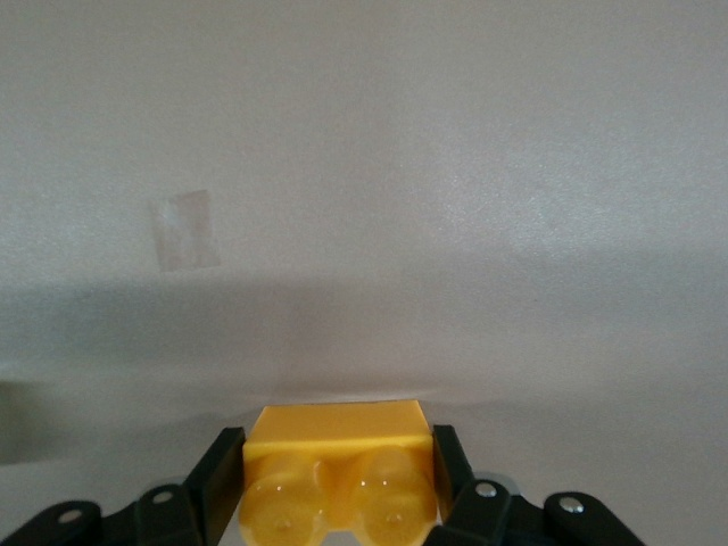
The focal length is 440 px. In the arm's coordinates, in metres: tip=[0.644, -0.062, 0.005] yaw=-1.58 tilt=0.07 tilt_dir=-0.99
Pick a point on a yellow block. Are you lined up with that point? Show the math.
Yellow block: pixel (338, 478)
Going straight down, the gripper lands at: (339, 444)
Gap right in the image ≈ 0.000 m
Gap up in the image ≈ -0.001 m
Image right, in the arm's axes = (cos(yaw), sin(yaw)) = (cos(-1.58), sin(-1.58)) = (-0.009, -1.000)
Image up, in the arm's axes = (-sin(yaw), cos(yaw)) = (1.000, -0.009)
Move = gap right * image right + gap up * image up = 0.000 * (-0.009, -1.000) + (-0.001) * (1.000, -0.009) = (-0.001, 0.000) m
Goal = tip + move = (0.644, -0.062) + (-0.001, 0.000) = (0.643, -0.062) m
Length of the move = sqrt((-0.001)^2 + 0.000^2) = 0.001 m
Lined up (within 0.02 m)? 0.001 < 0.02, so yes
